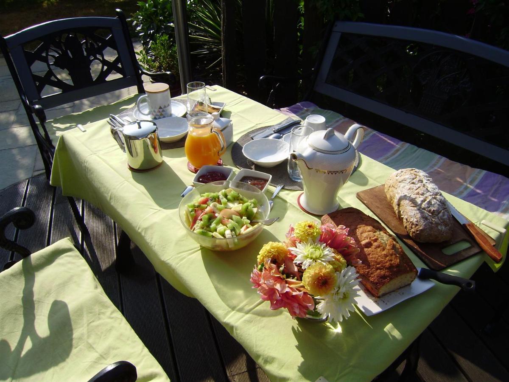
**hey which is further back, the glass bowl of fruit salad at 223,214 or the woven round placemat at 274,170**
The woven round placemat lies farther out.

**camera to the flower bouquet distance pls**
That's 0.95m.

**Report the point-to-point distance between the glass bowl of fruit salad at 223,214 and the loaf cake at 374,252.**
Roughly 0.37m in a straight line.

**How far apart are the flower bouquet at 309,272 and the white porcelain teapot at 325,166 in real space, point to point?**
Approximately 0.36m.

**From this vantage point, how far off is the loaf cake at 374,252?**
Roughly 1.11m.

